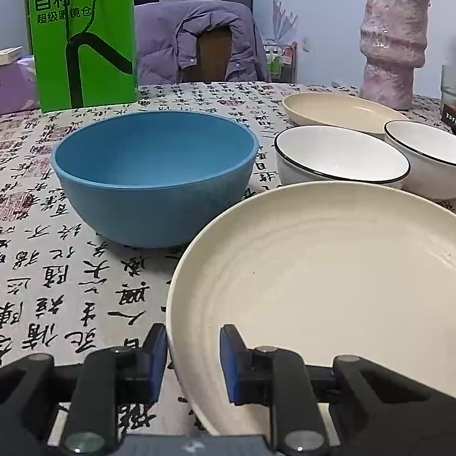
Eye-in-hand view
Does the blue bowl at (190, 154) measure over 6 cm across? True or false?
True
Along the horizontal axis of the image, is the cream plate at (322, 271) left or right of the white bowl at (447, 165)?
Left
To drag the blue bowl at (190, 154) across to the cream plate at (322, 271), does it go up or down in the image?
Down
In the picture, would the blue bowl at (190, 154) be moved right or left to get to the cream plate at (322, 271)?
Right
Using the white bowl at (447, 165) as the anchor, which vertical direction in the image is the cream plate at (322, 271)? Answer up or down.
Down
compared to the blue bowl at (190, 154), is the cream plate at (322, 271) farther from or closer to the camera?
Closer
